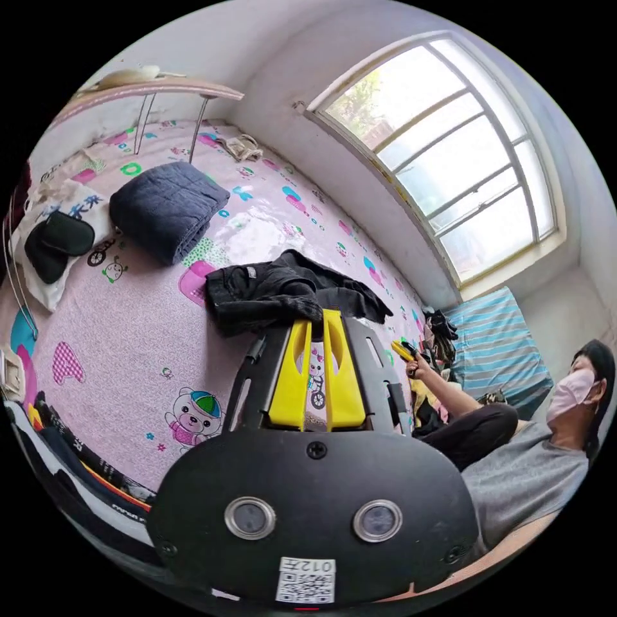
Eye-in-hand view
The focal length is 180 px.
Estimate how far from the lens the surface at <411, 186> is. roughly 120.1 cm
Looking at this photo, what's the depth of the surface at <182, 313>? roughly 33.6 cm
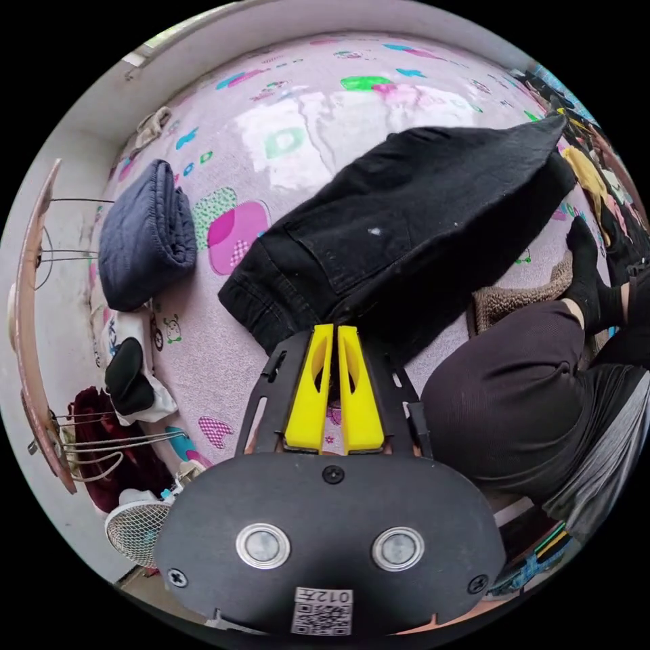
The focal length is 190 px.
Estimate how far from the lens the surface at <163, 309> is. roughly 32.5 cm
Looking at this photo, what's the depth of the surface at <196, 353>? roughly 32.1 cm
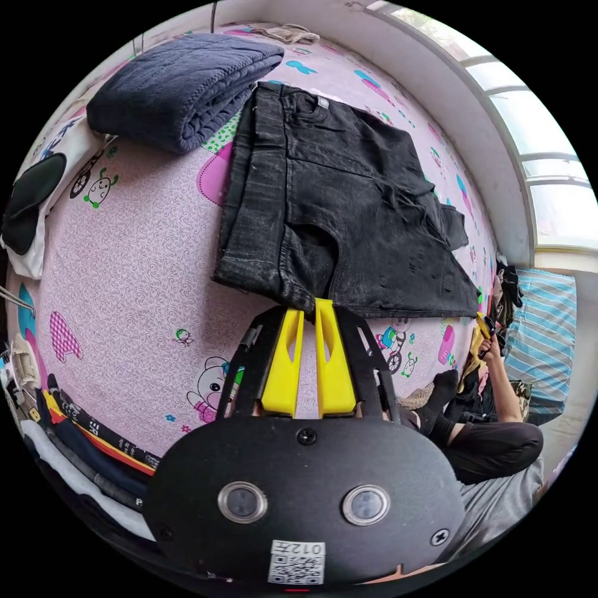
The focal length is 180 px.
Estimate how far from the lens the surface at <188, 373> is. roughly 18.7 cm
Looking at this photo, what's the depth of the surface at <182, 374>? roughly 18.4 cm
